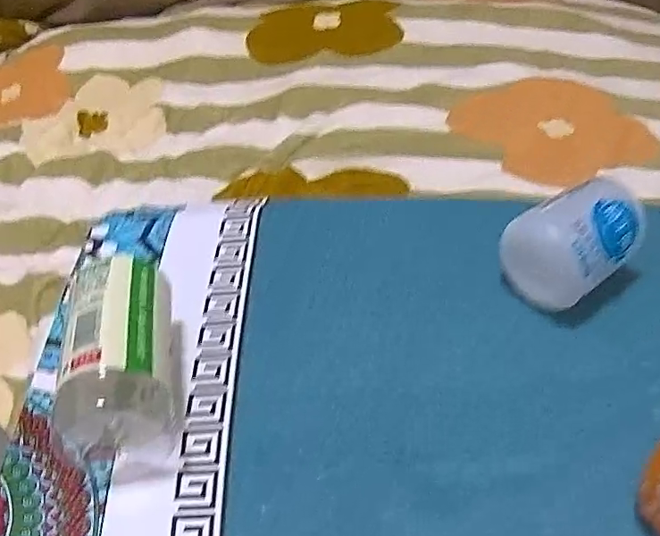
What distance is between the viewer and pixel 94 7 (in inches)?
56.66

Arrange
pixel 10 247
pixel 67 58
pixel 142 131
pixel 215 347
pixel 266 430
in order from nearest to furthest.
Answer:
pixel 266 430 → pixel 215 347 → pixel 10 247 → pixel 142 131 → pixel 67 58

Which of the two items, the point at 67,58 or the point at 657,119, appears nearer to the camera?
the point at 657,119

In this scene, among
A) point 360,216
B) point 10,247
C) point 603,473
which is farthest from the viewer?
point 10,247

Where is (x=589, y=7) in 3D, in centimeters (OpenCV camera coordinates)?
(51.2, -57.6, 126.1)

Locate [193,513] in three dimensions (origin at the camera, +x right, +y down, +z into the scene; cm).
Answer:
(-7.0, 11.6, 30.7)

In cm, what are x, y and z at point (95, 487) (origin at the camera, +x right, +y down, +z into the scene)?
(-12.6, 10.8, 32.2)

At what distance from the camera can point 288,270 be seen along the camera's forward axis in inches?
16.92

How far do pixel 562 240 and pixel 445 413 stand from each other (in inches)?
4.53

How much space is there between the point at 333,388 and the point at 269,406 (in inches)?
1.43

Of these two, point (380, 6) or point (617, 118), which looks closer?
point (617, 118)

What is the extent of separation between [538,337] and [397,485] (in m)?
0.13

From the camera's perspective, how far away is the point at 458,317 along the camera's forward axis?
15.34 inches

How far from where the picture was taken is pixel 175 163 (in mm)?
901

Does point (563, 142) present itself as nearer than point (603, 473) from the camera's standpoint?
No

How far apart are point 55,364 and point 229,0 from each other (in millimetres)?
1131

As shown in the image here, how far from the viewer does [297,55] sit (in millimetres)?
1070

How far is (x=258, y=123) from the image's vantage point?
3.112 feet

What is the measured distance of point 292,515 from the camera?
11.94 inches

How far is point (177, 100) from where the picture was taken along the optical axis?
1027 mm

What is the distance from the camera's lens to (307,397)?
0.35 metres

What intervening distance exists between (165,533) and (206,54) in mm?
954

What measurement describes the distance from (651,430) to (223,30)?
104.9 centimetres
